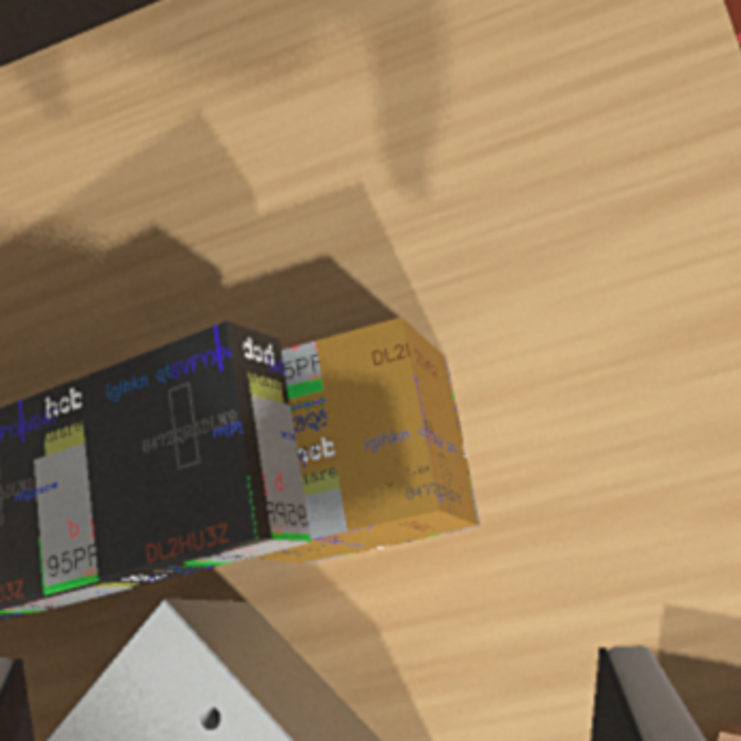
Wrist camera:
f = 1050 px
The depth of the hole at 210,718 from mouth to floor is 0.8 cm.
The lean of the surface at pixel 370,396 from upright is 90 degrees.
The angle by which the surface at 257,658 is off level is 90 degrees.
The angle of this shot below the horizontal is 67 degrees.
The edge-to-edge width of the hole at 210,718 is 0.5 cm.
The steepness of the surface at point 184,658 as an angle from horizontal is 0 degrees.
